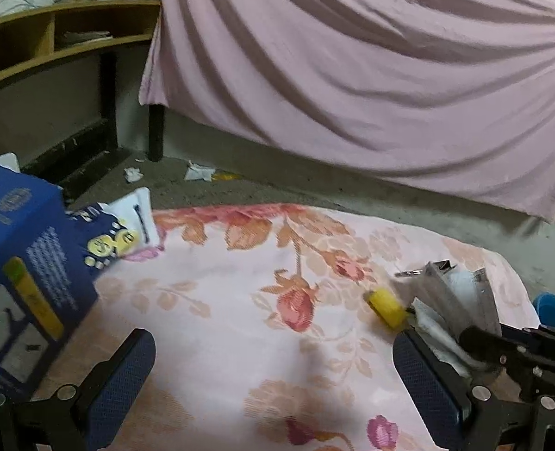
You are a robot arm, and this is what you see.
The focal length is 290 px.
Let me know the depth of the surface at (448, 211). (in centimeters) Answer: 105.2cm
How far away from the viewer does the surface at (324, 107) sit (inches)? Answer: 33.5in
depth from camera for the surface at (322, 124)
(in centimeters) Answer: 89.1cm
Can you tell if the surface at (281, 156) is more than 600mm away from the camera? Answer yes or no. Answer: Yes
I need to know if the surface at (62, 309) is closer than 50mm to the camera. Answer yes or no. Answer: No
